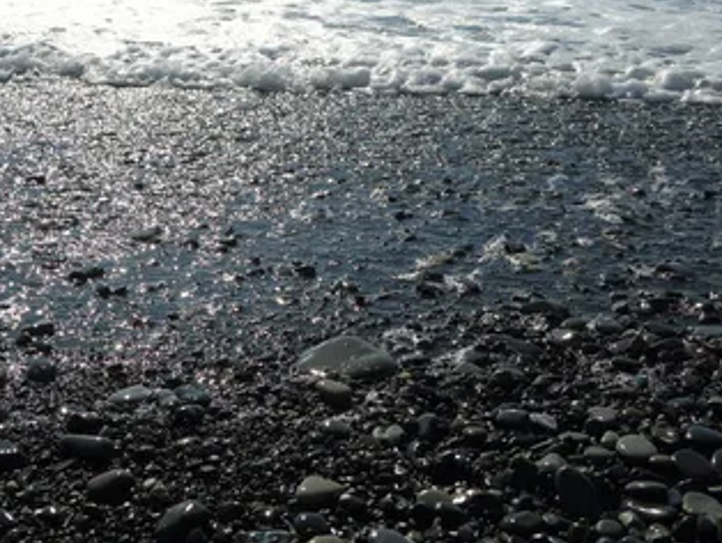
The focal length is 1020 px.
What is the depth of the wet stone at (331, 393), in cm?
331.1
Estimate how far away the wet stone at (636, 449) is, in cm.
296.3
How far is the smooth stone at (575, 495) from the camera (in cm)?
274.0
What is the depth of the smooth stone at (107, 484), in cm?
277.8
